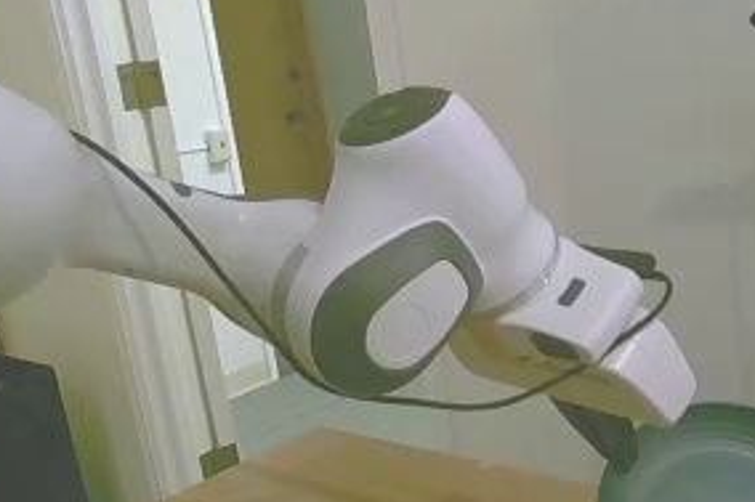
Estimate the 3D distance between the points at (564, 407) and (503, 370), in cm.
5.3
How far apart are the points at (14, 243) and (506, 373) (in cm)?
38.6
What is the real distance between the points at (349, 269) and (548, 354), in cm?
14.7
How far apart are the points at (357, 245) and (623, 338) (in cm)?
17.7
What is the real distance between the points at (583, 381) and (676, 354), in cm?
6.7
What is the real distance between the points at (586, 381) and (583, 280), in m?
0.076
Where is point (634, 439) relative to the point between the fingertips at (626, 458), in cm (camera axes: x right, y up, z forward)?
0.4, 1.6, -1.6
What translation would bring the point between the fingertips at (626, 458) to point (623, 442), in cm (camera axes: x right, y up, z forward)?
-0.6, 1.6, -2.8
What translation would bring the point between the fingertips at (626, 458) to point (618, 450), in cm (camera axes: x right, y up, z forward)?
-1.0, 1.0, -3.1
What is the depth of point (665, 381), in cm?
65.1
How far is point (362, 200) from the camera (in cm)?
57.8
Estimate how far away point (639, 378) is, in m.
0.638
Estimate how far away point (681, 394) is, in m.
0.662
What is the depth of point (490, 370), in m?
0.774
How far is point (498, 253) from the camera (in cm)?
62.1
